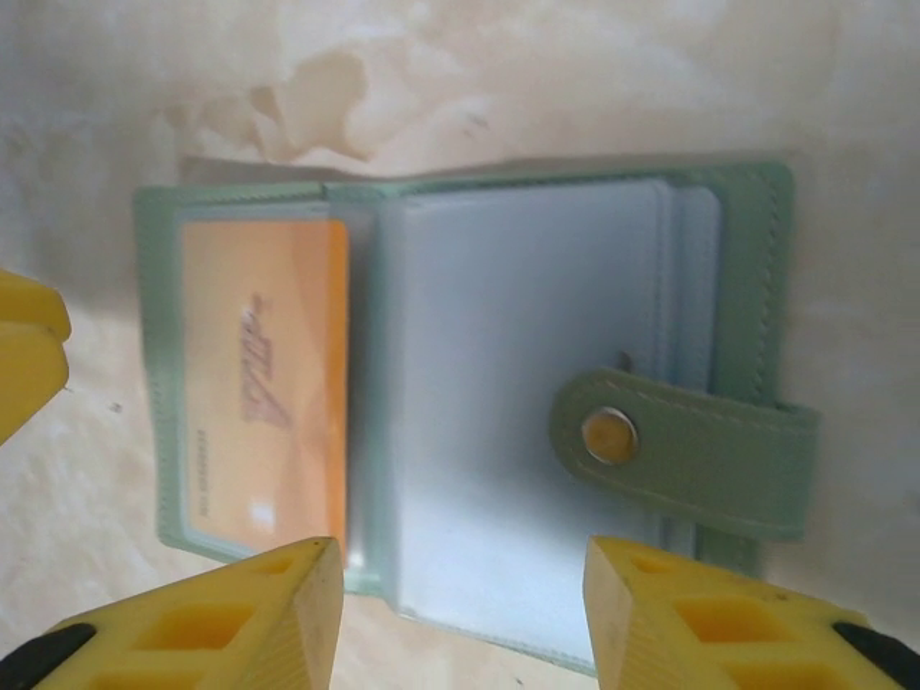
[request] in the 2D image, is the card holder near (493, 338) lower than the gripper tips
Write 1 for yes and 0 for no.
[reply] 0.
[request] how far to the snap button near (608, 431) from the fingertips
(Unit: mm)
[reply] About 35 millimeters straight-line.
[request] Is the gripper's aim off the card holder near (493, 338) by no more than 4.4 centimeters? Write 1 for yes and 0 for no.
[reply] 1
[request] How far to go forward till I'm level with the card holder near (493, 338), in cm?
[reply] Around 3.6 centimeters forward.
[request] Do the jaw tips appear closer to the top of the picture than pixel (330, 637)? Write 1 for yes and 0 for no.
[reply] 1.
